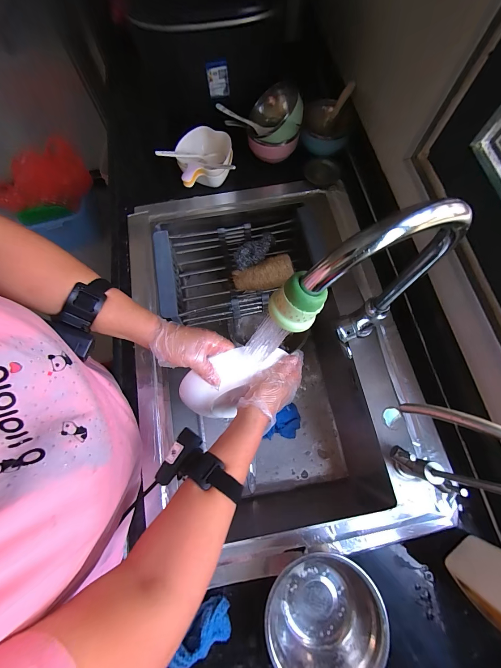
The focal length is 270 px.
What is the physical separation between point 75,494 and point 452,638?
0.560 metres

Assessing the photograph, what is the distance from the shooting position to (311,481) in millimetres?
639

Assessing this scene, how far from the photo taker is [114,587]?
0.229m

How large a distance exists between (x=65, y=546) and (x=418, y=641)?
516 mm

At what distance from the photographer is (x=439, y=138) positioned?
1.489 ft

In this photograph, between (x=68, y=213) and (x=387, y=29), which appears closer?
(x=387, y=29)

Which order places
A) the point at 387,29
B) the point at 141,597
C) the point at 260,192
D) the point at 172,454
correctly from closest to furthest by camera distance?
the point at 141,597 < the point at 172,454 < the point at 260,192 < the point at 387,29

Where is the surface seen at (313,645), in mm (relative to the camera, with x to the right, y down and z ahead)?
(89, 440, 385)

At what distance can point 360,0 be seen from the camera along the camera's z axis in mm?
679

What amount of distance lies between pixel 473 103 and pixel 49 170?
1.626 meters

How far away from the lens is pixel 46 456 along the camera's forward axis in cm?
19.3

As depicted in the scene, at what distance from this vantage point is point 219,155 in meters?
0.627

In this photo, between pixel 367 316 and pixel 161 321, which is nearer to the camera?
pixel 161 321

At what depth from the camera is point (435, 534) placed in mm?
437

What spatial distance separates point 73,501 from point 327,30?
1186 millimetres

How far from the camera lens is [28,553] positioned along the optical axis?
0.541 feet

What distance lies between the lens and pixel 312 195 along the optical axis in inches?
25.14

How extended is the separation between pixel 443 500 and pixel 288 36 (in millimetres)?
1173

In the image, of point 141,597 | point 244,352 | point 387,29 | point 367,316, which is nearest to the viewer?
point 141,597

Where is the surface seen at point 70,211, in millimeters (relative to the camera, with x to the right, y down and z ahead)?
(-864, -591, 1315)

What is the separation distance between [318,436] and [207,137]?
2.456ft

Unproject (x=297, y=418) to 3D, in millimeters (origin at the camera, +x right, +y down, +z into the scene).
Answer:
(115, 206, 663)

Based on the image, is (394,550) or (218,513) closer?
(218,513)
